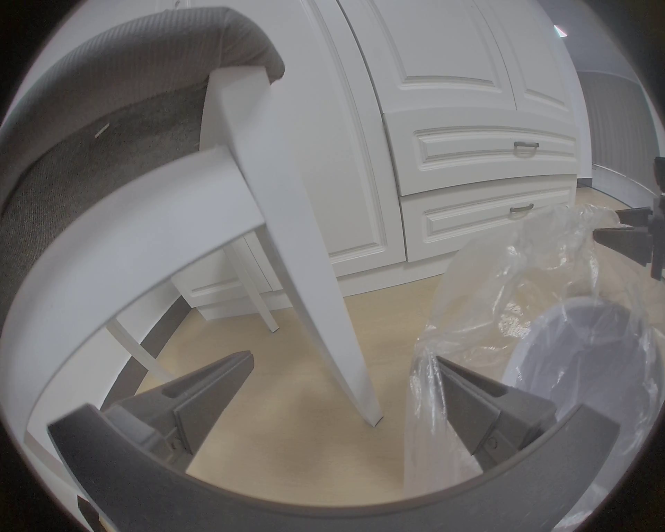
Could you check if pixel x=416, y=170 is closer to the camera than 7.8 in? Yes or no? No
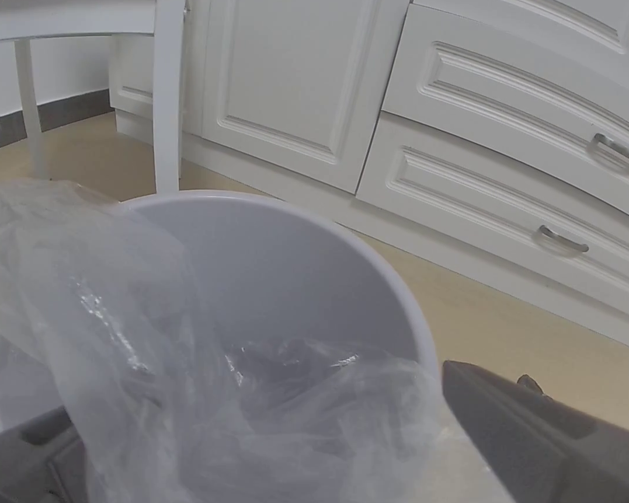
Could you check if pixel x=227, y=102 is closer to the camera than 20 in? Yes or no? No
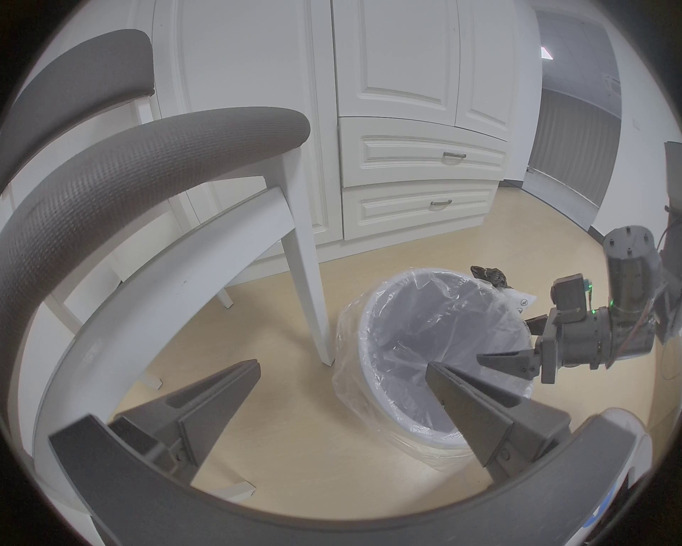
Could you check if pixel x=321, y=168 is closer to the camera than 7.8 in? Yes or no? No
